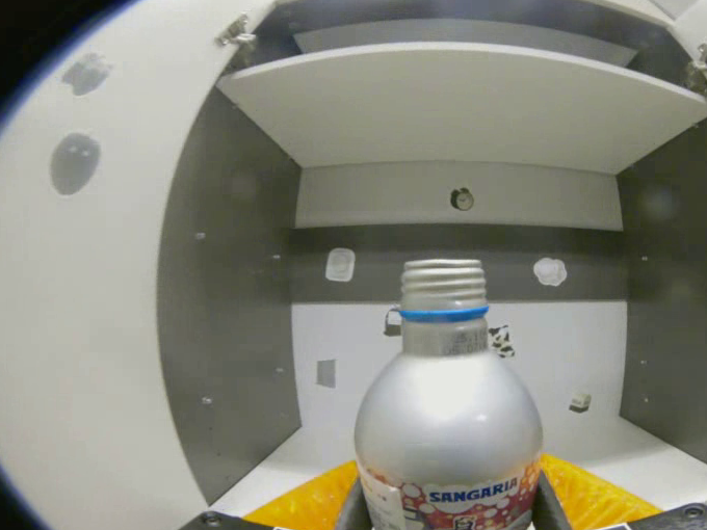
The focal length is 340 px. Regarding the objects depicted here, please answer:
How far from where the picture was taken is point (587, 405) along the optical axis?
1.130ft

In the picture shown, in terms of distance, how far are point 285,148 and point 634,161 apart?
472 mm

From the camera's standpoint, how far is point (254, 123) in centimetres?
33.5

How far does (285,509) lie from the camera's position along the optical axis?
86 millimetres

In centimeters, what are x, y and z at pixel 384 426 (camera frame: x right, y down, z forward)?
(0.6, 4.9, 7.9)

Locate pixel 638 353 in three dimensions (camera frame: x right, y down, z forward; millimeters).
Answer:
(370, 127, 304)

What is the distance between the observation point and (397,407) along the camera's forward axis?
0.080 metres

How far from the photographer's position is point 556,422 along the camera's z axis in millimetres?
349

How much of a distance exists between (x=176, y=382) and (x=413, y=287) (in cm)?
21.9

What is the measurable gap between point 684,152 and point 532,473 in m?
0.407

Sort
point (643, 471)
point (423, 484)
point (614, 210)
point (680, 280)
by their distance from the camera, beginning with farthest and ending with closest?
1. point (614, 210)
2. point (680, 280)
3. point (643, 471)
4. point (423, 484)

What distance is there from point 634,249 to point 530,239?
156 mm

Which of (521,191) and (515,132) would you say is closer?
(515,132)

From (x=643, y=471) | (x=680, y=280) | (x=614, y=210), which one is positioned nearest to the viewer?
(x=643, y=471)

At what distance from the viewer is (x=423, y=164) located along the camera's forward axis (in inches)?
17.24

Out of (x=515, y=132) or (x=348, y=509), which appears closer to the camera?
(x=348, y=509)

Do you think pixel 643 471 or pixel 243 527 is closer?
pixel 243 527

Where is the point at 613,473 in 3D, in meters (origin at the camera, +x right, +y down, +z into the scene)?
(0.241, 0.234, 0.188)

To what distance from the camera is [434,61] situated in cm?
23.3

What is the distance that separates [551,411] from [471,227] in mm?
314

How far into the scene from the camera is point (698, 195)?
199 millimetres

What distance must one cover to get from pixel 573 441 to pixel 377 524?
373 millimetres

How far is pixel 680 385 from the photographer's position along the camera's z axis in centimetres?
20.5
